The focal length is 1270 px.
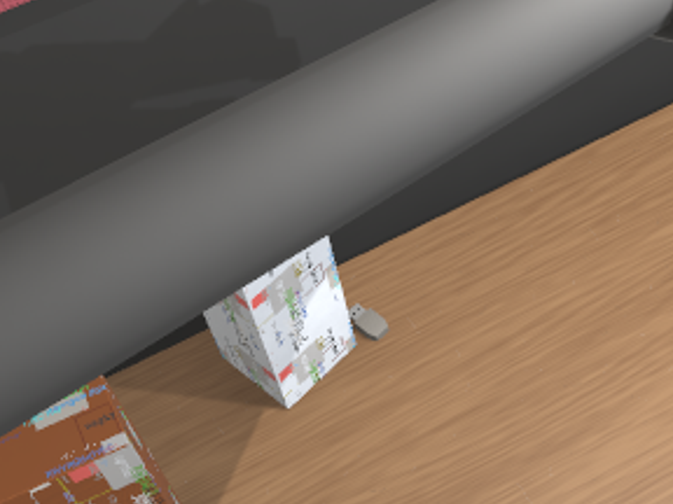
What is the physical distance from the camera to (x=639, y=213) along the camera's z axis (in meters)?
1.012

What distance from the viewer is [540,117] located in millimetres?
1032

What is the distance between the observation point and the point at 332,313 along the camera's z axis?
3.037 feet

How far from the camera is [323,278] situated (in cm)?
89.0

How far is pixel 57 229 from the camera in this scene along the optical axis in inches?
11.96

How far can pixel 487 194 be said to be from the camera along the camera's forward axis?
3.428ft

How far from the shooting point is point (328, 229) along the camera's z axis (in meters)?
0.350
